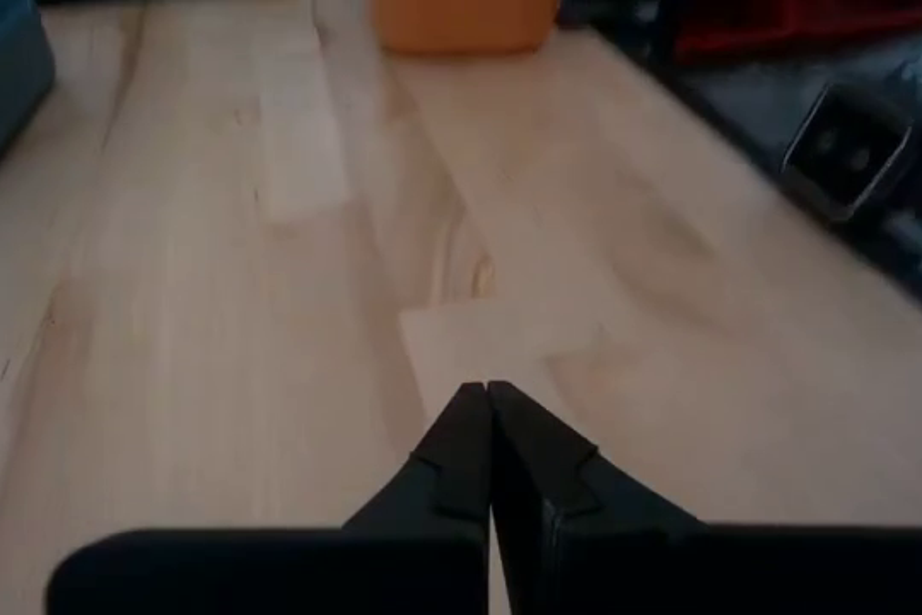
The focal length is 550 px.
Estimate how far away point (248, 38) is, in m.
0.414
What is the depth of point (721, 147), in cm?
29.3
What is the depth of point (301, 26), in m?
0.426
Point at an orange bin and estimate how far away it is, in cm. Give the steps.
Location: (425, 26)
Edge pixels: (376, 27), (550, 27)
Apparent size = 550 − 376 = 174 px
Actual size ≈ 11.7 cm
Distance = focal length × actual size / apparent size = 550 × 11.7 / 174 = 37.0 cm
